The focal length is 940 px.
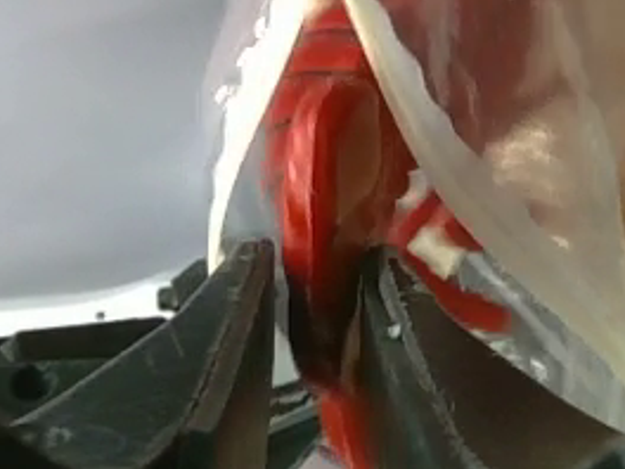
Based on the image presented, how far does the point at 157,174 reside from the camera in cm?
82.7

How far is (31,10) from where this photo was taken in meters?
0.683

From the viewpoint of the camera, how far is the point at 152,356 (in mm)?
95

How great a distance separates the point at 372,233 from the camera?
0.472ft

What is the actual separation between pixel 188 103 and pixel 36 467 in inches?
30.32

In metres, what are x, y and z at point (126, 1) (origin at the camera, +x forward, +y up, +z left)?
(0.711, 0.181, 0.145)

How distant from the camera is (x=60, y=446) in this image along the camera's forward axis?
69 millimetres

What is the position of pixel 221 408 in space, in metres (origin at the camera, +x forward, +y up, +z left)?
(0.084, -0.015, 0.008)

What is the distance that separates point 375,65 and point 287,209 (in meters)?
0.027

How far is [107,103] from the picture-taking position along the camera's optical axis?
29.95 inches

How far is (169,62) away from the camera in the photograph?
76.3 centimetres

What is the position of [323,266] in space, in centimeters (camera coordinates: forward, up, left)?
(13.3, -0.4, -0.2)

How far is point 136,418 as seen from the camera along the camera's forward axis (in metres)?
0.078

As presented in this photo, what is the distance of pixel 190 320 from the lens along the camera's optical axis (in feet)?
0.342
